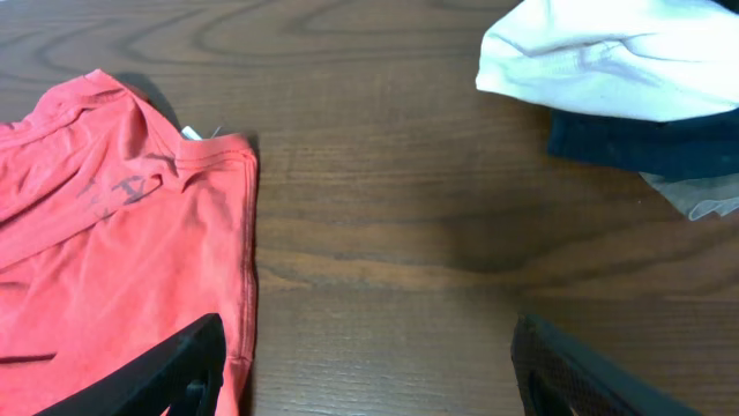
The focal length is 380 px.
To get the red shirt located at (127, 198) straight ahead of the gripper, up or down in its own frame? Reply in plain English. Go down.
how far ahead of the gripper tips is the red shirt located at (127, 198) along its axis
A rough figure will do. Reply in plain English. Around 22 cm to go.
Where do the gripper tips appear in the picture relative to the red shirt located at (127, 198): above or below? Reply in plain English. In the picture, the gripper tips are below the red shirt located at (127, 198).
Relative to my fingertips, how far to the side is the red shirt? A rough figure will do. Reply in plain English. For the red shirt: 21 cm to the left.
